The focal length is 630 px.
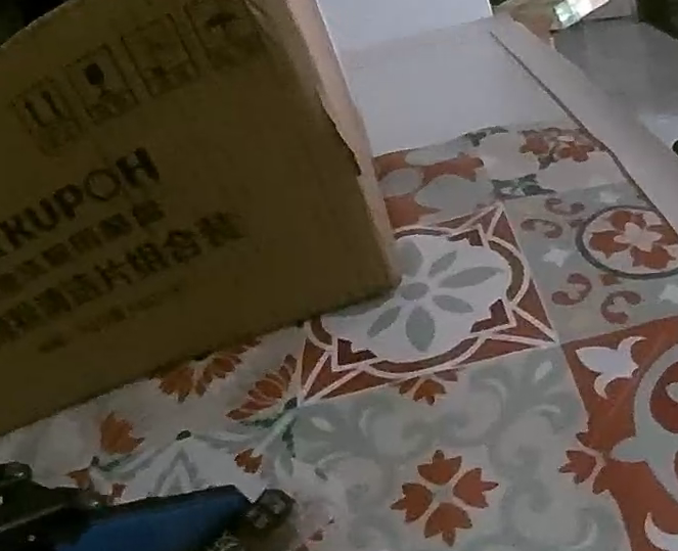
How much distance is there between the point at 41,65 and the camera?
0.182m

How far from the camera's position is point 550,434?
0.169 meters

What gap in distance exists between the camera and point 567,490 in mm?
152

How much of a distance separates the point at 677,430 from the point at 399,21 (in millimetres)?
1317

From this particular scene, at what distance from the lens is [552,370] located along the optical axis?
0.189 metres

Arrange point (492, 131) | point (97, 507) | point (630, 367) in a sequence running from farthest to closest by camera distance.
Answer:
point (492, 131)
point (630, 367)
point (97, 507)

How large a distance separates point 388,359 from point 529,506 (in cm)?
8.1

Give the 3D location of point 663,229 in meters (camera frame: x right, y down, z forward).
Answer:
(0.127, -0.025, 0.230)

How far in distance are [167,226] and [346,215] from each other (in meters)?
0.063

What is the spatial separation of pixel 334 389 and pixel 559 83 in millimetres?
281

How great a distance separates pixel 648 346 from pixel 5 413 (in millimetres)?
273

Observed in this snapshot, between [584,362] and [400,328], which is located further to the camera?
[400,328]

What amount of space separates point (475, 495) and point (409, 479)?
2.1 cm

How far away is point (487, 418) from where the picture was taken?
182 mm

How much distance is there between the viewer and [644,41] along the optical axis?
8.911 feet

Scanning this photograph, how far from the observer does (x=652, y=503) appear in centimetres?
13.9

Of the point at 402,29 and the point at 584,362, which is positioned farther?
the point at 402,29

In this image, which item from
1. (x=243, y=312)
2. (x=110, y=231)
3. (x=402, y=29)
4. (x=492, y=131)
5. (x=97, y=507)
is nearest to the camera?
(x=97, y=507)

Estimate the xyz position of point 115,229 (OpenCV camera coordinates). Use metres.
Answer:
(-0.080, -0.020, 0.220)

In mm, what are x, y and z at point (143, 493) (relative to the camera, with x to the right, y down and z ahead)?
(-71, 74, 207)

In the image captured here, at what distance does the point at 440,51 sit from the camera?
1.727ft

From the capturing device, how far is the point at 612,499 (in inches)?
5.70

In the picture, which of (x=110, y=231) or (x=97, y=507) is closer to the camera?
(x=97, y=507)
